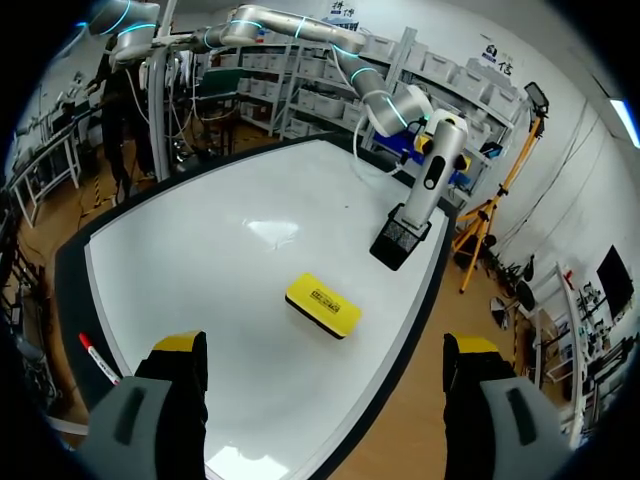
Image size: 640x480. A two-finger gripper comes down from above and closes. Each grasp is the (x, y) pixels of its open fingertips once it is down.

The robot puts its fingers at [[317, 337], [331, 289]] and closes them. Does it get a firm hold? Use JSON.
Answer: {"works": true}

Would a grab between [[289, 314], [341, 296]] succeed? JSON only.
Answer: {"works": true}

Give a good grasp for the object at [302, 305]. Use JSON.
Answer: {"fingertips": [[302, 329], [331, 286]]}

